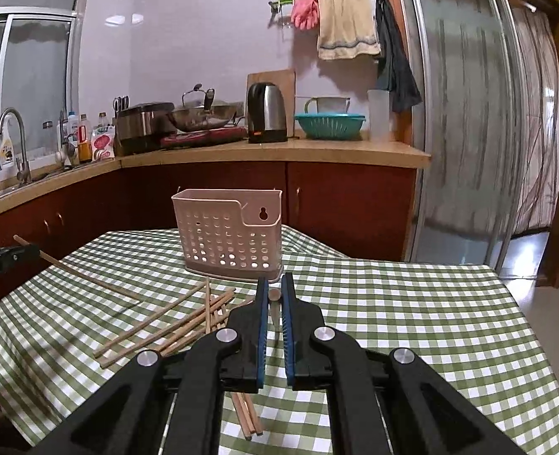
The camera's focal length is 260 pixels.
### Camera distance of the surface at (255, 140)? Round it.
Roughly 35 in from the viewpoint.

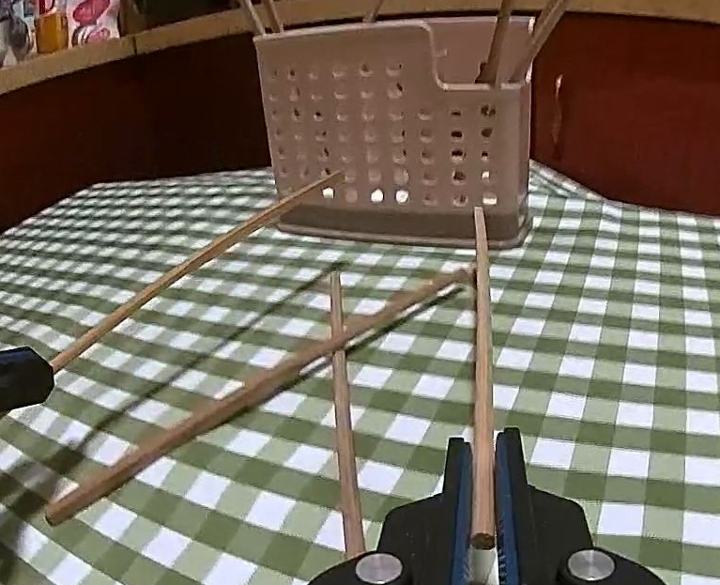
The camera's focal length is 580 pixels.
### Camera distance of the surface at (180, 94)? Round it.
Roughly 37 in from the viewpoint.

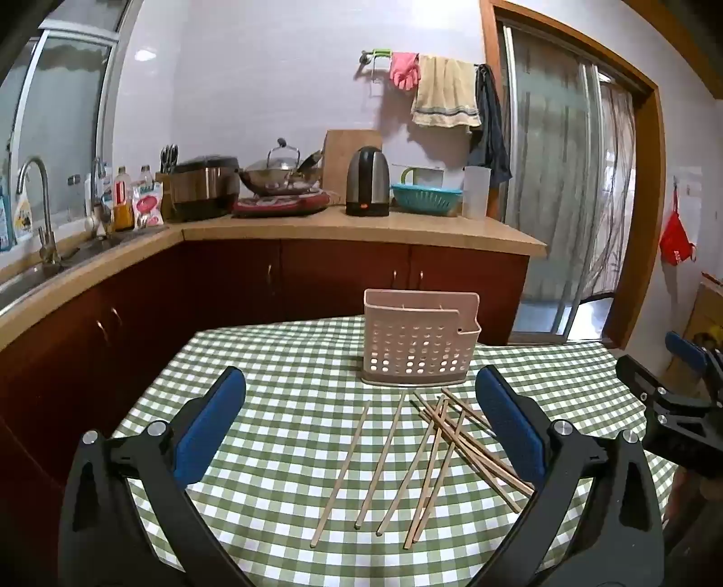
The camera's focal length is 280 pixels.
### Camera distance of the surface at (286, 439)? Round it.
Roughly 13 in from the viewpoint.

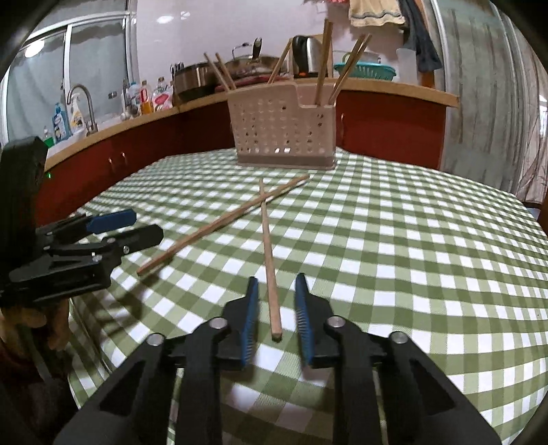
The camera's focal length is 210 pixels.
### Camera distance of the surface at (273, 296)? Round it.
Roughly 5 in from the viewpoint.

